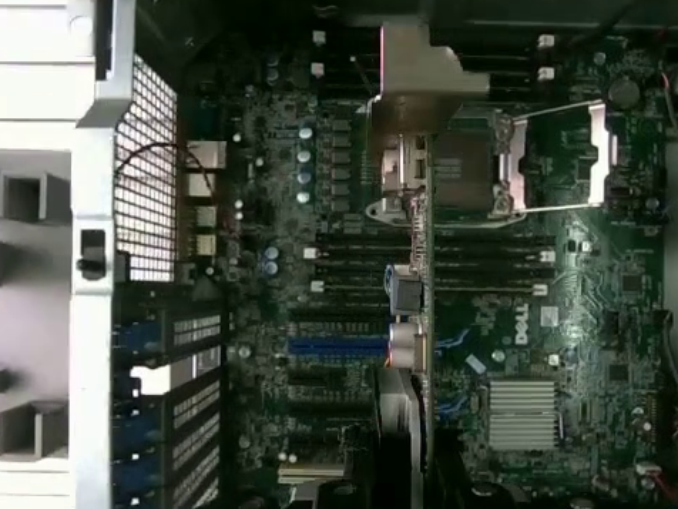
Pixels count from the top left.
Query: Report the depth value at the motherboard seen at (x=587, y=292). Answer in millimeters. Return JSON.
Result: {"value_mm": 354}
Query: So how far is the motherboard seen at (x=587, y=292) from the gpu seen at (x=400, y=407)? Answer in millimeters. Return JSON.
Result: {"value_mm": 258}
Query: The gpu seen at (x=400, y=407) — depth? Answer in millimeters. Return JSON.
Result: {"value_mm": 142}
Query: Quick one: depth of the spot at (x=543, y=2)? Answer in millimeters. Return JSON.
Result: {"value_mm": 334}
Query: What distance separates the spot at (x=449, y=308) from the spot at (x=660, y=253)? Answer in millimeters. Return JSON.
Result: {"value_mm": 142}
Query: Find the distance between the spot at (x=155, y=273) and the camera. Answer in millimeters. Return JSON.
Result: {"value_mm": 304}
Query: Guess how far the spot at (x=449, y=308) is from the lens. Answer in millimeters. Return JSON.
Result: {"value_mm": 360}
